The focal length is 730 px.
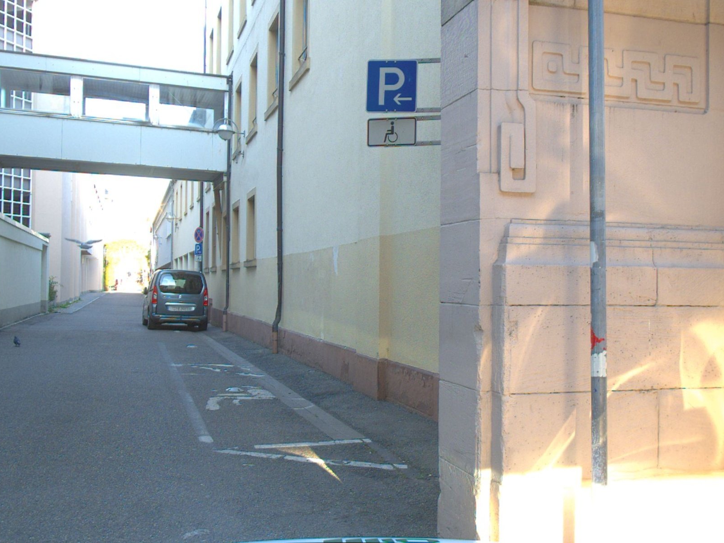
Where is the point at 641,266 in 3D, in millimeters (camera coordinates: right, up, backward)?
(1202, 21, -3177)

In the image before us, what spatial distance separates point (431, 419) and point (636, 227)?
3823 mm

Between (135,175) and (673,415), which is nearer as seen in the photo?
(673,415)

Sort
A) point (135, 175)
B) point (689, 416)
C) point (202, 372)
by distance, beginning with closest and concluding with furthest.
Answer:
point (689, 416) < point (202, 372) < point (135, 175)

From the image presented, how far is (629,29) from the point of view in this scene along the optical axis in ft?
10.8

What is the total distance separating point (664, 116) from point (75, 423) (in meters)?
5.58

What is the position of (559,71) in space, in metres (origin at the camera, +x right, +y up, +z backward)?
(0.85, 0.82, -3.17)

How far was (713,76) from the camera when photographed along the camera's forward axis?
11.3 feet

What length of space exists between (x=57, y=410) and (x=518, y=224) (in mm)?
5767

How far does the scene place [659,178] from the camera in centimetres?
331

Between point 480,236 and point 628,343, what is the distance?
75 cm

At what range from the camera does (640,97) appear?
10.9 feet

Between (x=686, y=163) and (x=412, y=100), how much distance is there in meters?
2.88

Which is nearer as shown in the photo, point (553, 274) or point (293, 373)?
point (553, 274)

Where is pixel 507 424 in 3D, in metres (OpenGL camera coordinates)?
(0.60, -0.60, -3.05)

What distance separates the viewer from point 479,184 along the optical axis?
3.14 m

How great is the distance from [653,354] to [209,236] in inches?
973

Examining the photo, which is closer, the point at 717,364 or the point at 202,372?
the point at 717,364

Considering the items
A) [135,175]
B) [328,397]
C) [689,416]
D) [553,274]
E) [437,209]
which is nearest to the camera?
[553,274]

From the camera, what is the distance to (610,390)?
307 cm

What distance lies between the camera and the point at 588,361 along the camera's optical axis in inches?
120

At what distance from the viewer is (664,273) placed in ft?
10.6

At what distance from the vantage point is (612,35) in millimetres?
3276
